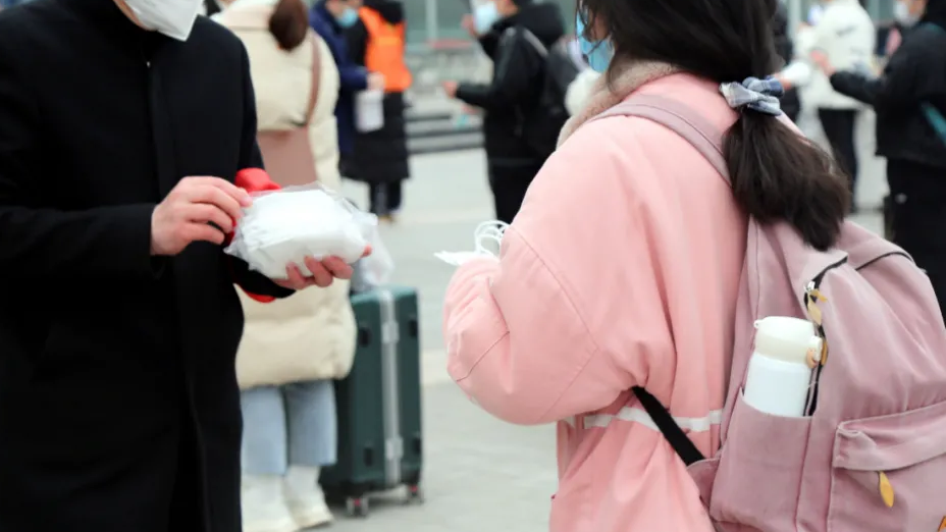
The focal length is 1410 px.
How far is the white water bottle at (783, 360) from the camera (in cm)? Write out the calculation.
Endpoints: (791, 317), (775, 415)
Actual size ≈ 13.5 cm
Apparent size = sqrt((791 - 775)^2 + (415 - 317)^2) = 99 px
Depth = focal length * actual size / apparent size = 1410 * 13.5 / 99 = 192.3 cm
